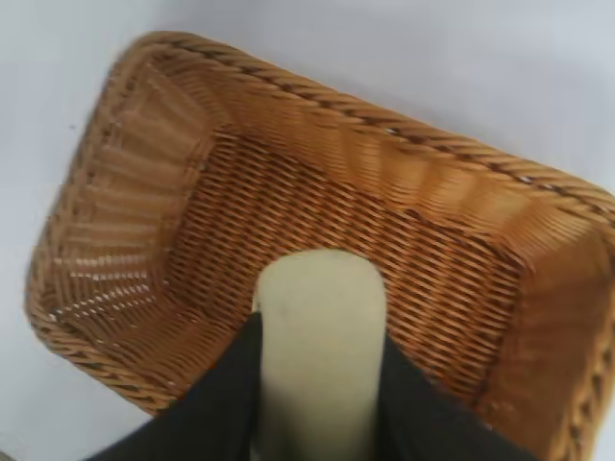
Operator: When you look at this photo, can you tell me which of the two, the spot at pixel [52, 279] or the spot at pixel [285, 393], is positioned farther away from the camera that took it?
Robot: spot at pixel [52, 279]
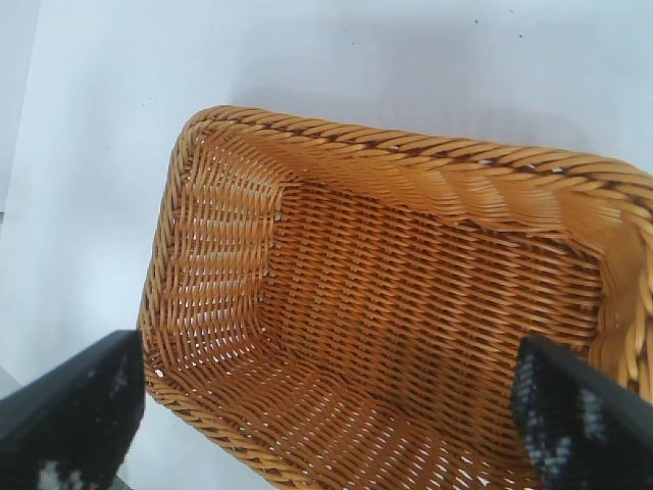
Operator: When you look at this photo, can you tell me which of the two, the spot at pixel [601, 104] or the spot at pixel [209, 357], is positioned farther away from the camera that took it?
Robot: spot at pixel [209, 357]
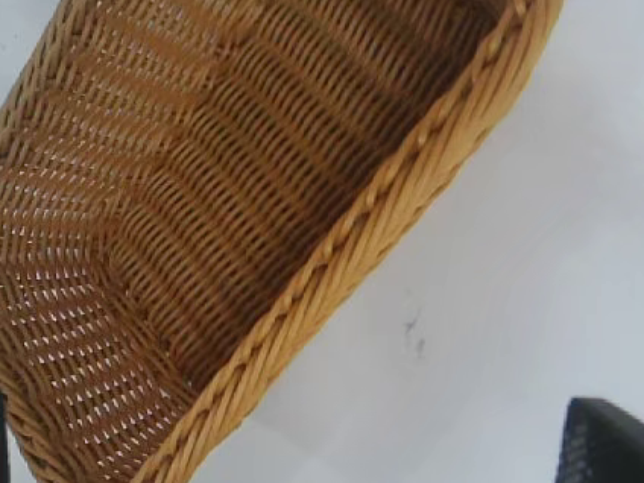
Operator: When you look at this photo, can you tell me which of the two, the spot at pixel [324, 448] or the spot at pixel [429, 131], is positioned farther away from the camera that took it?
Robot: spot at pixel [324, 448]
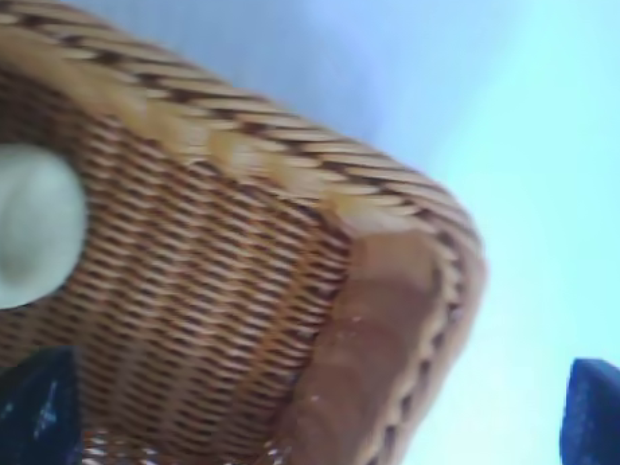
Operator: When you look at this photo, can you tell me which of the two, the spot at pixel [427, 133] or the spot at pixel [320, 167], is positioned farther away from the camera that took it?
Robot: spot at pixel [427, 133]
